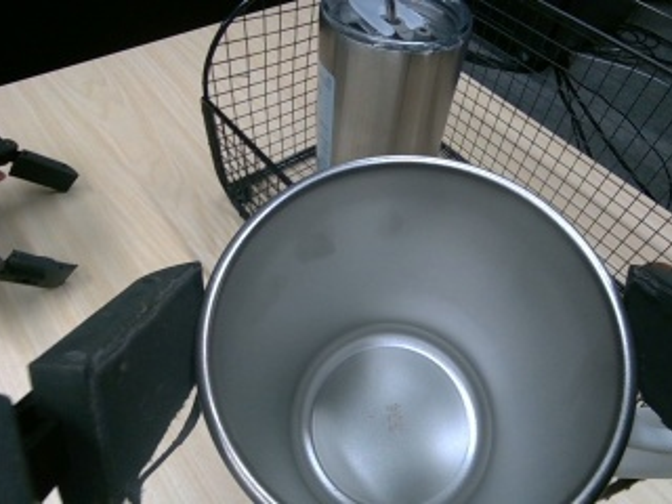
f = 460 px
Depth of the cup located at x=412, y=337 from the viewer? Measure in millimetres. 121 millimetres or so.
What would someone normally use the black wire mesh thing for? Holding or storing items
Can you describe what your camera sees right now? A large, empty metal cup sits between my dark gripper fingers, and I'm looking down into it. Behind it, a shiny metal tumbler with a clear lid stands in a black wire basket on a light wooden table. At the left edge, the tips of another dark gripper are visible, and there are some cables in the background at the upper right.
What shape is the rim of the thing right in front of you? Round
